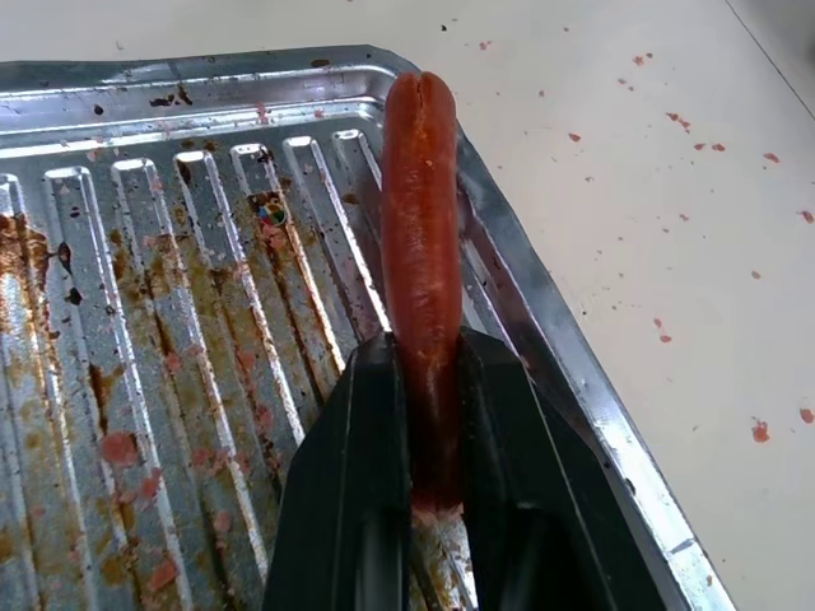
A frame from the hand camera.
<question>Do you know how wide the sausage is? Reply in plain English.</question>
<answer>The true width of the sausage is 0.015 m.</answer>
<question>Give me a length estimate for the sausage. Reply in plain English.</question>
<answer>Judging from the image, the sausage is about 0.090 m long.</answer>
